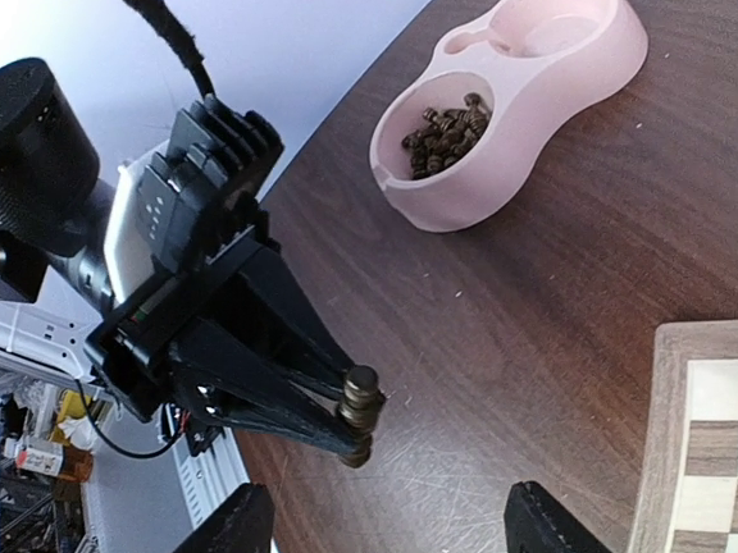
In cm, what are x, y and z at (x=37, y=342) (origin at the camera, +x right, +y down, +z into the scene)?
(-35.5, 7.0, 36.9)

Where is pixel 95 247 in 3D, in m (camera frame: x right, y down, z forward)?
(-0.127, -0.013, 0.175)

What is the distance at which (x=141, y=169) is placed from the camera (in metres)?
0.107

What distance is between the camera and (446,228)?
364 millimetres

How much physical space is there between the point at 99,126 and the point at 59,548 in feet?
11.030

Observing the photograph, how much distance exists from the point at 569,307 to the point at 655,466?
0.124 metres

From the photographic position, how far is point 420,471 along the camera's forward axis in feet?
0.978

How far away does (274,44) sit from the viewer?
0.537 metres

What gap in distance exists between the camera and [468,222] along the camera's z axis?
35.1 centimetres

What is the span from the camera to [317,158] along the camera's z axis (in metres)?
0.560

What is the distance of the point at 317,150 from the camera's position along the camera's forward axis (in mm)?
567

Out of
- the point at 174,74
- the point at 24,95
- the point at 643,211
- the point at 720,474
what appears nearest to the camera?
the point at 24,95

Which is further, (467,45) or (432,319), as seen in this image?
(467,45)

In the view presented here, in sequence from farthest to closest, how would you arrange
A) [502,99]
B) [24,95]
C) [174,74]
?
[174,74] > [502,99] > [24,95]

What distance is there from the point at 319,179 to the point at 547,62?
31.5cm

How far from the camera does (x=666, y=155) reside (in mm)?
258

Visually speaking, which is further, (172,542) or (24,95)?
(172,542)

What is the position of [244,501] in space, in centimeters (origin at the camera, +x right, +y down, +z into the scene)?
(-2.7, 4.9, 8.3)

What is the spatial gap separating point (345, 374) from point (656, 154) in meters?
0.273

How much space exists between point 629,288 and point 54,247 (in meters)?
0.331

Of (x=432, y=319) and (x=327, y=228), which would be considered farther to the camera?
(x=327, y=228)

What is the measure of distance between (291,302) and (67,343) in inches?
14.94

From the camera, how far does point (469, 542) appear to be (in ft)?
0.824
